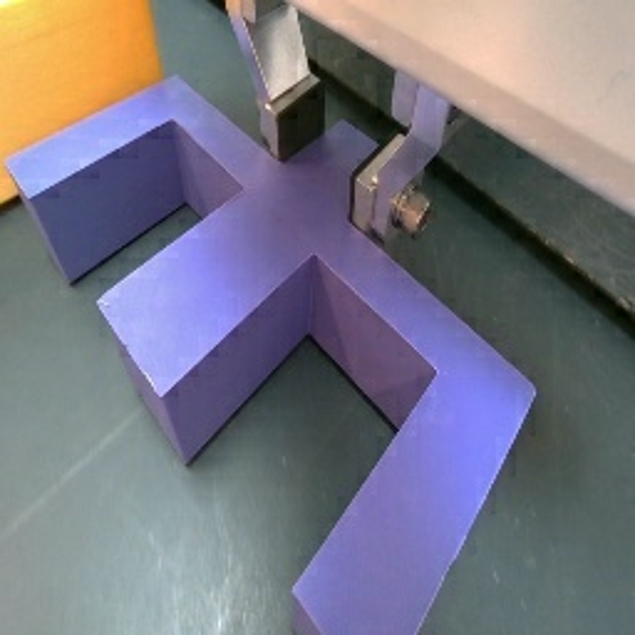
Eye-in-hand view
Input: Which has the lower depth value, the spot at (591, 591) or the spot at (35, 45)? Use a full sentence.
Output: The nearer to the camera, of the spot at (591, 591) and the spot at (35, 45), is the spot at (591, 591).
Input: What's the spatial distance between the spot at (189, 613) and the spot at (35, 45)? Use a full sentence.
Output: distance from the spot at (189, 613) to the spot at (35, 45) is roughly 6.1 in
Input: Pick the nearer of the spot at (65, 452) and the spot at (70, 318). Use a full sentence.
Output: Of the spot at (65, 452) and the spot at (70, 318), the lower depth value goes to the spot at (65, 452).
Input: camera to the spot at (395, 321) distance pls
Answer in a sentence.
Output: The camera's distance to the spot at (395, 321) comes out to 4.2 in.
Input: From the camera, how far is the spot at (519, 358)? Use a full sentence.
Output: The spot at (519, 358) appears at a camera distance of 5.5 in.
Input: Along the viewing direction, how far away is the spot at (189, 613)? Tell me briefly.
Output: The depth of the spot at (189, 613) is 3.9 in.
